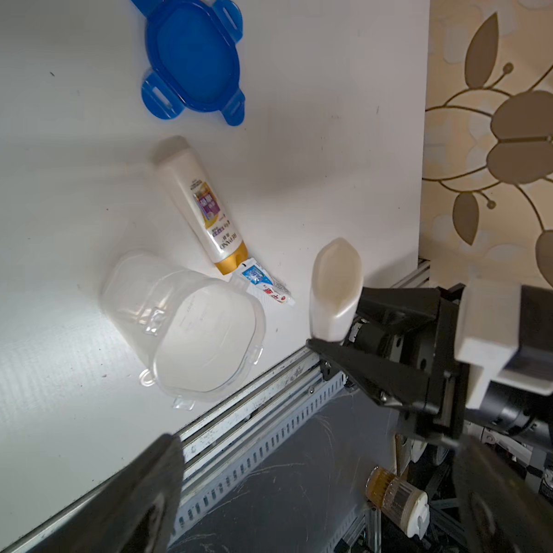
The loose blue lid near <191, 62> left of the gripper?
yes
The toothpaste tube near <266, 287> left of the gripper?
yes
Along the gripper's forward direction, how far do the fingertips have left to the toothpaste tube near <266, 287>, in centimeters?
about 28.6 centimeters
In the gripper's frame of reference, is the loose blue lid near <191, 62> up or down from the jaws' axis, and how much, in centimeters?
up by 12.4 centimeters
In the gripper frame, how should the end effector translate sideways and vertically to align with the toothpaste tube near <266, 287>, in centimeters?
left by 6.7 centimeters, down by 10.3 centimeters
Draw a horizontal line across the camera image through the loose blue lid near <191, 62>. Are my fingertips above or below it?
below
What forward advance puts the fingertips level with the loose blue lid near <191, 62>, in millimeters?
about 268 millimeters
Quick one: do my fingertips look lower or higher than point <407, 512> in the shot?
higher
